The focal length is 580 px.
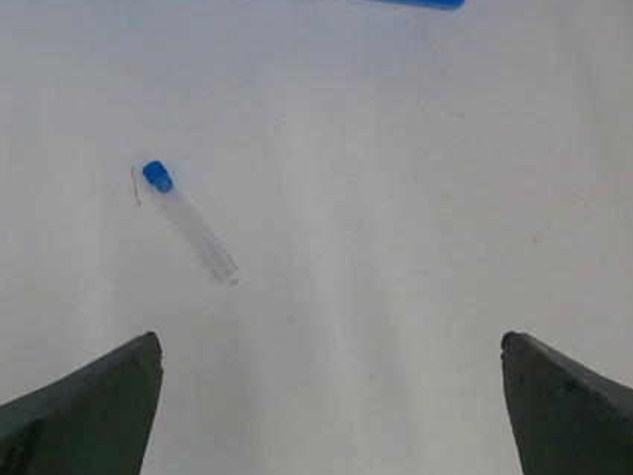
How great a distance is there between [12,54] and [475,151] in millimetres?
297

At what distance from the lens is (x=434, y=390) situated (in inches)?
12.45

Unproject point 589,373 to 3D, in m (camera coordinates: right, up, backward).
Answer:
(0.054, -0.027, -0.111)

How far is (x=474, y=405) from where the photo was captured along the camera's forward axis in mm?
314

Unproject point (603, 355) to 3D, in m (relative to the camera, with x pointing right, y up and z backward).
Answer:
(0.165, -0.067, -0.321)

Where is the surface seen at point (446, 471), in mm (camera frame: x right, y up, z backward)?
(70, -127, -304)

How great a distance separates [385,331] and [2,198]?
0.783ft

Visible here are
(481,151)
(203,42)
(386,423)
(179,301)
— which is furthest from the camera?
(203,42)

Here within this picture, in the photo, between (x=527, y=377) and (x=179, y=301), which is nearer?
(x=527, y=377)

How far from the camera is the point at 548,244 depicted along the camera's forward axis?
34.1 cm

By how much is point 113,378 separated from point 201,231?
0.230 m

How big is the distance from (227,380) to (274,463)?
0.171 ft

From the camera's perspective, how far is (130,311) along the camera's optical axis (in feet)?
1.087

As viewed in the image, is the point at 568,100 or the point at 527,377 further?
the point at 568,100

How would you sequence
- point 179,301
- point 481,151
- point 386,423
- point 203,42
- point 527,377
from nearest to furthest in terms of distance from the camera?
point 527,377
point 386,423
point 179,301
point 481,151
point 203,42

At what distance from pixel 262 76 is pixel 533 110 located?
6.77 inches

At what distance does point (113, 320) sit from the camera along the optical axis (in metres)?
0.330

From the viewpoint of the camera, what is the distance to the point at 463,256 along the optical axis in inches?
13.36

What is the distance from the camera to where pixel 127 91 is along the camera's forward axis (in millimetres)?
373

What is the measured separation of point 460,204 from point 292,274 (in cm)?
10.9

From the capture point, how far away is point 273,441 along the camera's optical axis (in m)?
0.309

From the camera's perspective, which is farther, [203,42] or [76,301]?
[203,42]

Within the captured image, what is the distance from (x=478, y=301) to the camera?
1.087ft
